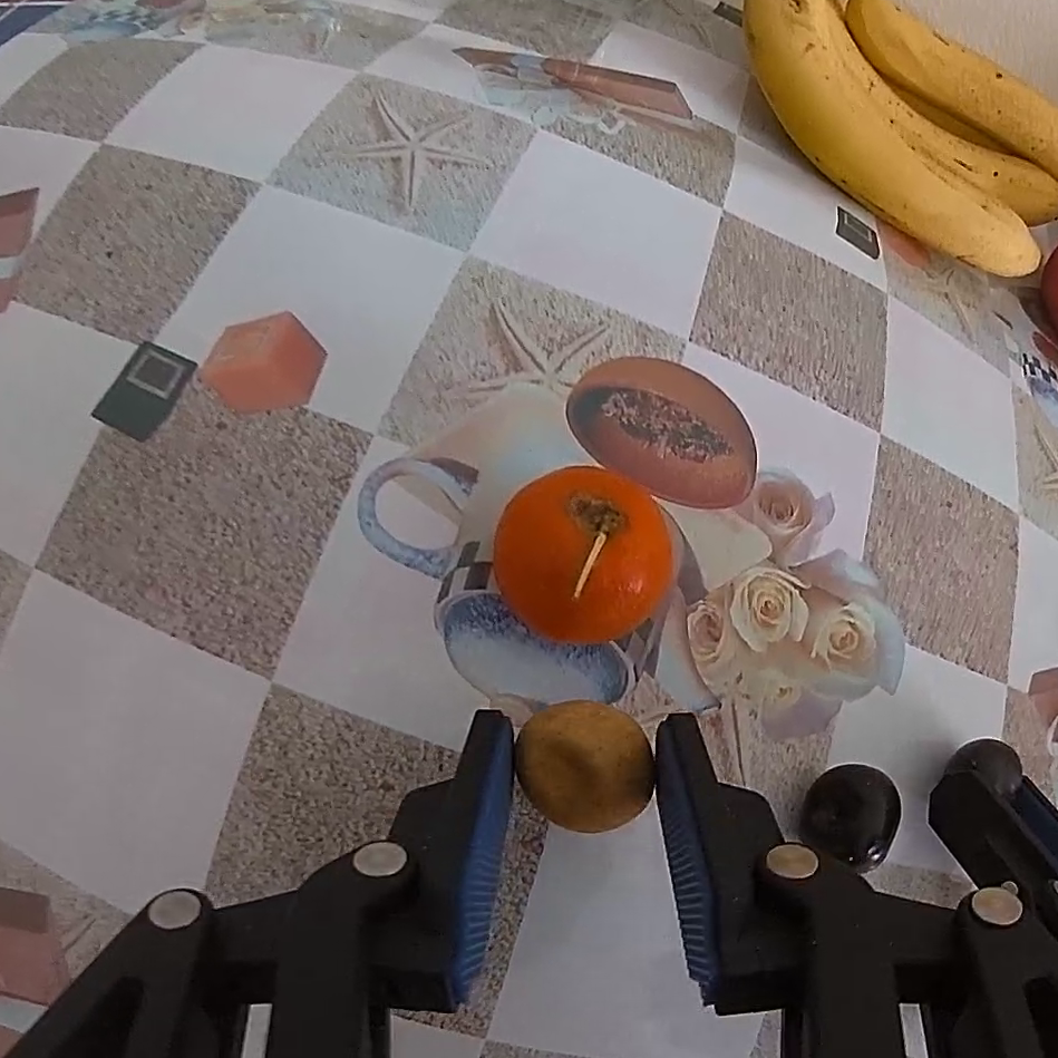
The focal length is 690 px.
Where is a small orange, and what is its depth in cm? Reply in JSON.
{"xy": [585, 552], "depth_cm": 12.6}
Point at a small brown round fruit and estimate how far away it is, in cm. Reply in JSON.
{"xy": [585, 768], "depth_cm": 11.6}
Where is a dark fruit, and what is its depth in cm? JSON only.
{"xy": [852, 808], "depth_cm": 13.9}
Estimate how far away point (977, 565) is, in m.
0.192
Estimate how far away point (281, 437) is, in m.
0.148
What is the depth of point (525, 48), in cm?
21.6
